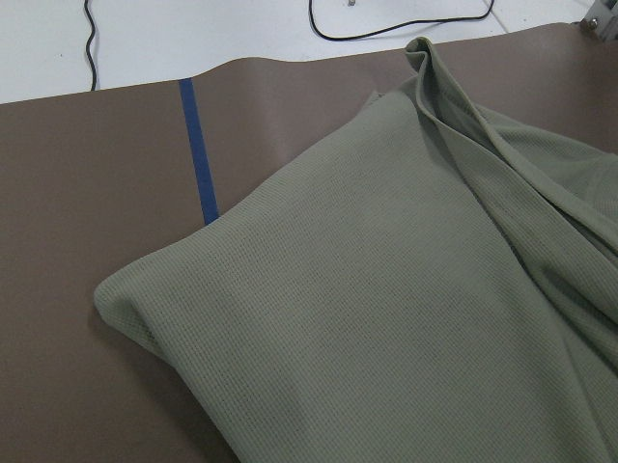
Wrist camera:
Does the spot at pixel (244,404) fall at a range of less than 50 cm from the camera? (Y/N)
Y
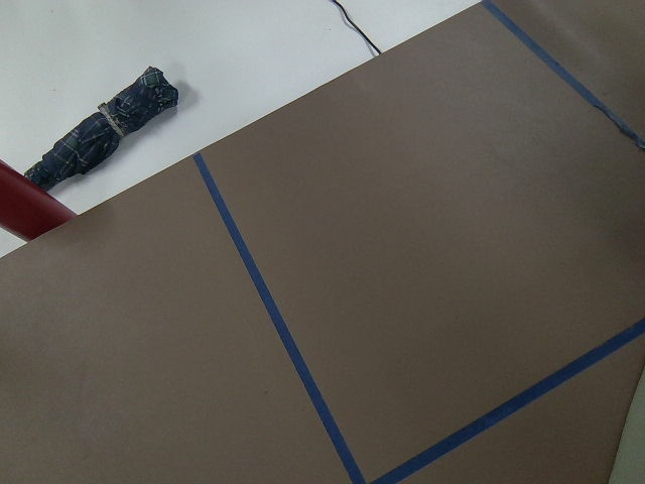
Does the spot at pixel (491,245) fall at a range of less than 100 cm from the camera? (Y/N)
Y
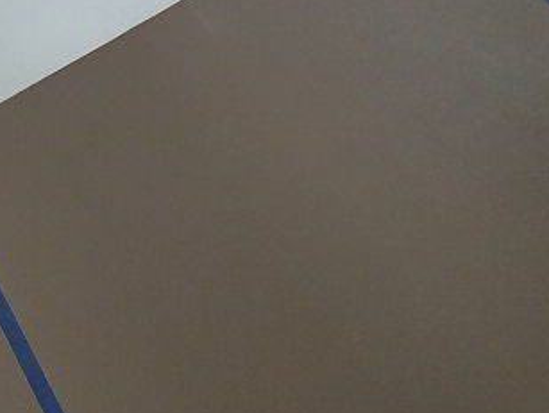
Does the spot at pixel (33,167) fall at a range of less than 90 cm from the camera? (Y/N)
Y
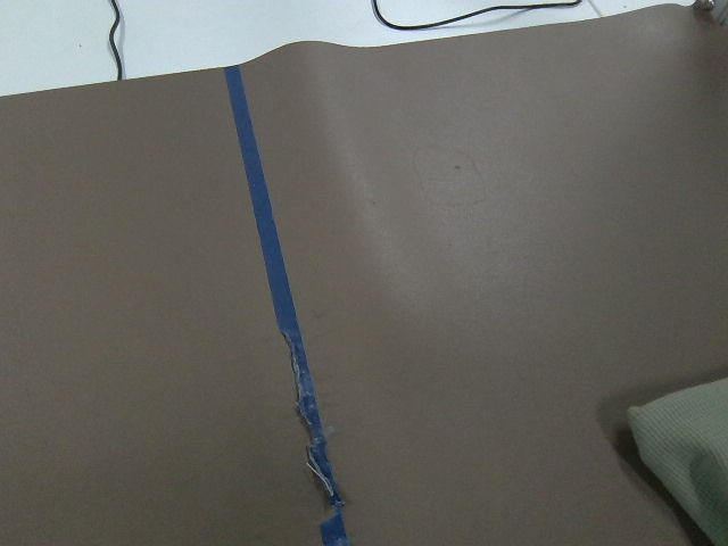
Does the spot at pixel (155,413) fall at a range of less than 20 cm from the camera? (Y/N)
N
